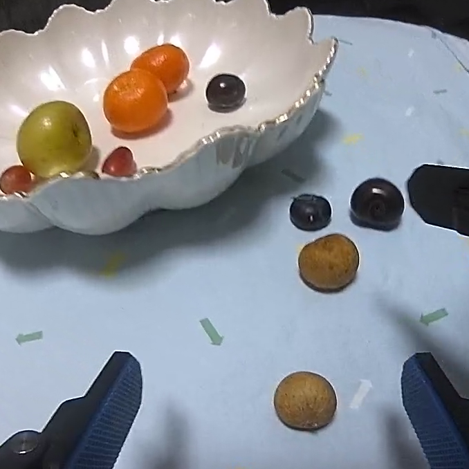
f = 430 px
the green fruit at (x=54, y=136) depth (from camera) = 0.21 metres
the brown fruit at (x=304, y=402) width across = 0.02 metres
